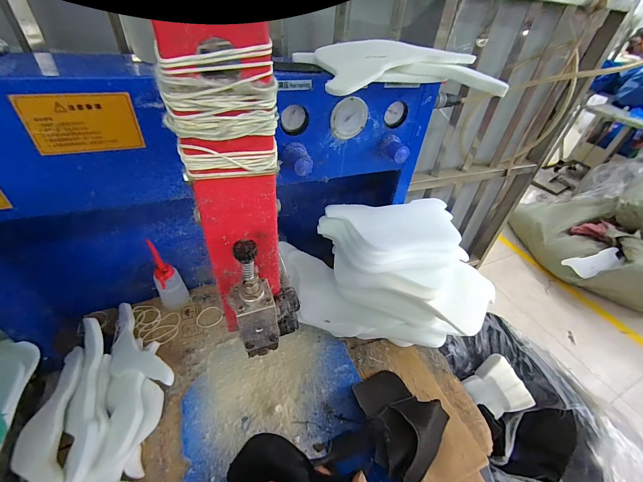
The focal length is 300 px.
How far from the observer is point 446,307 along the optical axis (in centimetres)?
48.7

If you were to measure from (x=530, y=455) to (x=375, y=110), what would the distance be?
0.940 m

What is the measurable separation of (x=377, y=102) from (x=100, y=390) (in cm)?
61.1

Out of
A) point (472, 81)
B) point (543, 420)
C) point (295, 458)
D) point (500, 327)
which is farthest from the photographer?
point (500, 327)

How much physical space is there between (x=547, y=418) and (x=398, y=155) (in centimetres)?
77.2

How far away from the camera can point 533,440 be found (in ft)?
2.492

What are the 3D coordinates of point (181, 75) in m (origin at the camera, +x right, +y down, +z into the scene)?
(-0.076, -0.089, 0.159)

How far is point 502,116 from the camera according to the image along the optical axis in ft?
2.516

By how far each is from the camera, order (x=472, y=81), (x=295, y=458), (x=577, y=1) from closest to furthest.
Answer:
1. (x=295, y=458)
2. (x=472, y=81)
3. (x=577, y=1)

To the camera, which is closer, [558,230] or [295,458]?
[295,458]

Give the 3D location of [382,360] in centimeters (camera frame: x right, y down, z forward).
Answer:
(11.5, 22.7, 56.0)

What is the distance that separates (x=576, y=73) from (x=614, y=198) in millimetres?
1620

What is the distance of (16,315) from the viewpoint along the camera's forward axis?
44.7cm

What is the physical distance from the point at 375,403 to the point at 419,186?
1.734ft

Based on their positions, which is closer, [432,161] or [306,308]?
[306,308]

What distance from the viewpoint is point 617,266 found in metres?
1.427

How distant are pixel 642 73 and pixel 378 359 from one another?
2567 mm

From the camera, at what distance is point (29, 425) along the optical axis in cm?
42.8

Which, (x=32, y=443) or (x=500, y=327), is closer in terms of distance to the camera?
(x=32, y=443)

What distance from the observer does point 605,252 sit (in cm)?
146.7

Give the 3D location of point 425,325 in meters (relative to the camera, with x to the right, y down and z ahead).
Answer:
(0.192, 0.156, 0.544)

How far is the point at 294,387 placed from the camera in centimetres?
50.7

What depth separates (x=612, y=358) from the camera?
1312 mm
